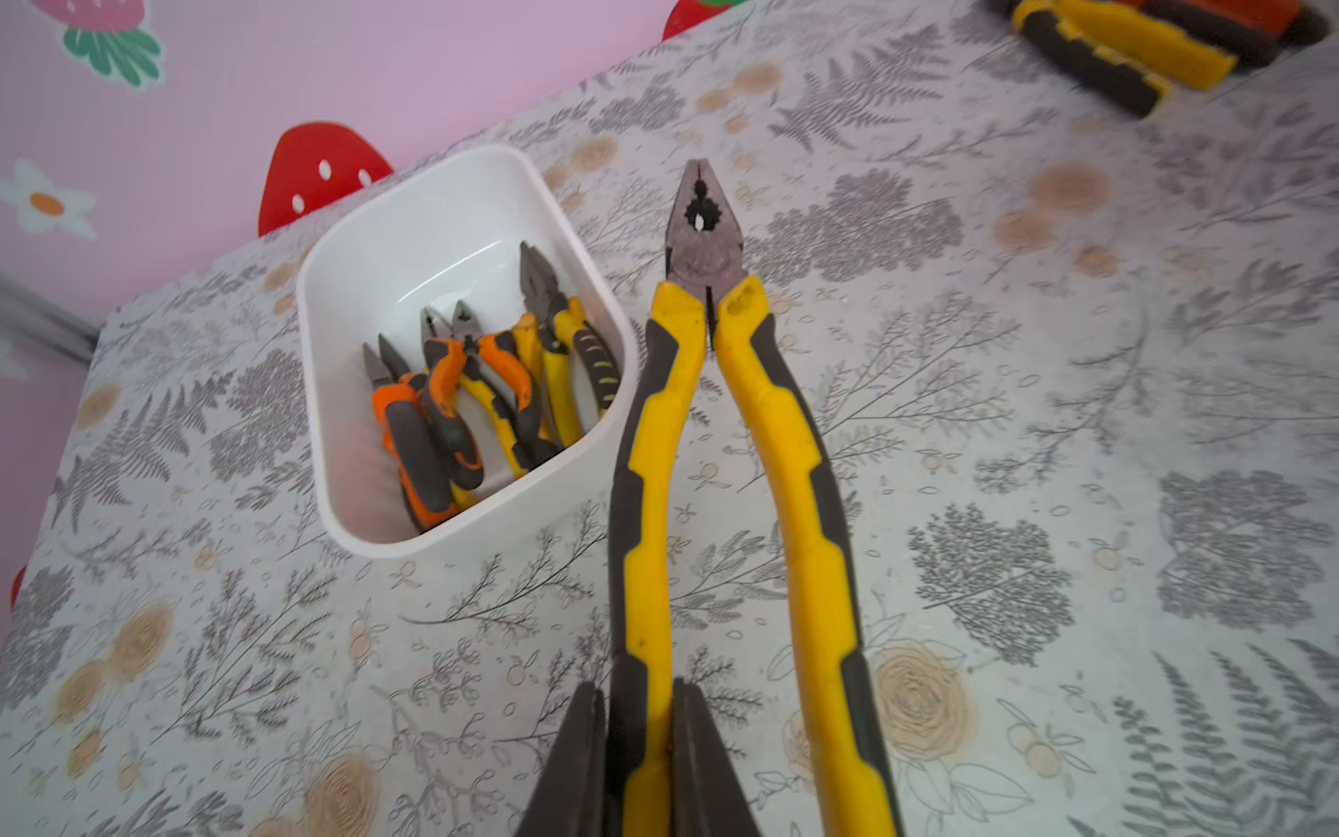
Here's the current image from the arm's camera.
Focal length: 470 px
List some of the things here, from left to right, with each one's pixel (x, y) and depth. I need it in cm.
orange and black pliers: [429, 500]; 20.4 cm
white plastic bin: [454, 230]; 32.2 cm
orange and black pliers: [455, 347]; 26.5 cm

